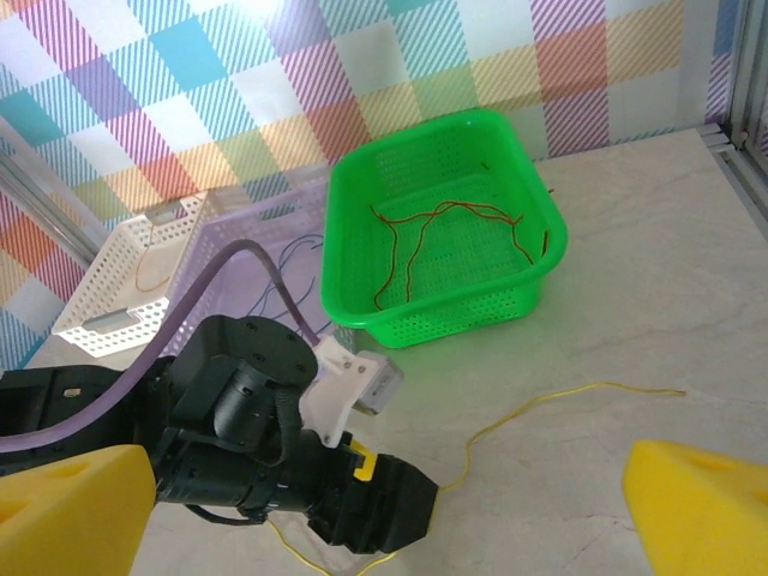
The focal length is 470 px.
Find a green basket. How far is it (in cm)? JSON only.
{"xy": [465, 258], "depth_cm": 61.9}
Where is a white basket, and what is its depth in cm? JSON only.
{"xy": [111, 317], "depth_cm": 67.7}
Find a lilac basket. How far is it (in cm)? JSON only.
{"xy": [286, 222], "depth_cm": 78.1}
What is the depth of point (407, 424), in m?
0.49
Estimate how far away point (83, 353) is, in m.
0.79
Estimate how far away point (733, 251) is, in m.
0.49
